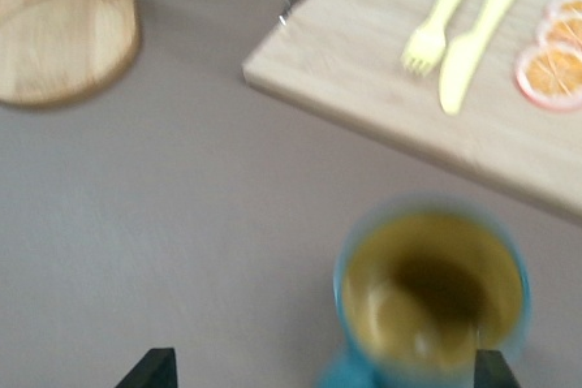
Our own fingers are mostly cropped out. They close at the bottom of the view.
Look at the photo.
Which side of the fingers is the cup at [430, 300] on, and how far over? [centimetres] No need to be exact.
right by 5

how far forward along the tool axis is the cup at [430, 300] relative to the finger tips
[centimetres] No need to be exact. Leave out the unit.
12

